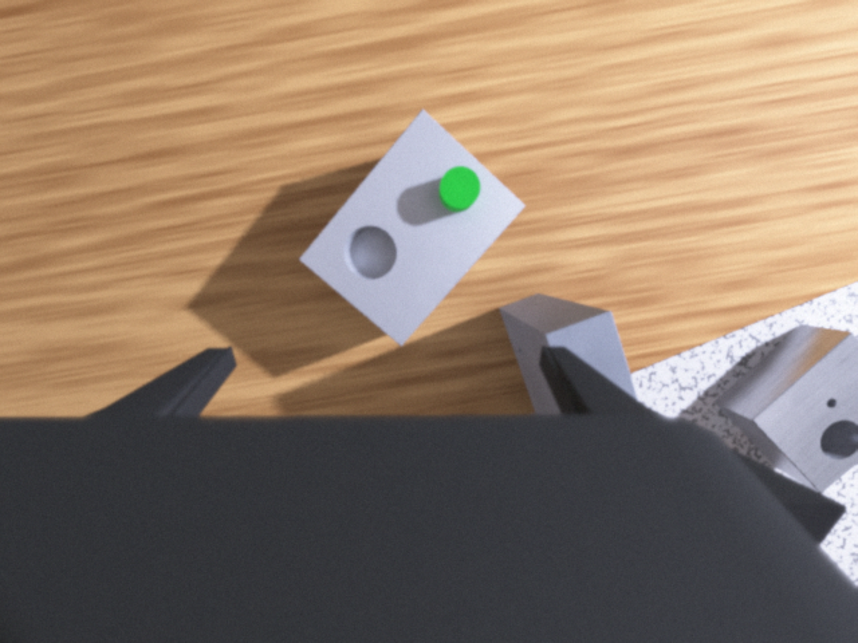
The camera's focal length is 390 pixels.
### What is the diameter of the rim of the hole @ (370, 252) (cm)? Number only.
2.5

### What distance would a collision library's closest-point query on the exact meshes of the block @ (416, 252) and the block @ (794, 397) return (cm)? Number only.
18.1

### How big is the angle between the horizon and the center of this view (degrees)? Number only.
82

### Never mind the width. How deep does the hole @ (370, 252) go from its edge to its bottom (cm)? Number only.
1.8

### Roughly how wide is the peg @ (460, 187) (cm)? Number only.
1.7

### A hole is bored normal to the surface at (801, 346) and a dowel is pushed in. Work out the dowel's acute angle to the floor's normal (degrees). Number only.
90

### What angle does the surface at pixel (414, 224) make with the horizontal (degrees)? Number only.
0

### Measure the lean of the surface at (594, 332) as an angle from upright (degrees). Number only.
90

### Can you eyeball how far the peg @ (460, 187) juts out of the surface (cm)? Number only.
1.3

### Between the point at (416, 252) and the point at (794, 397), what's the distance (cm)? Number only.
22.9

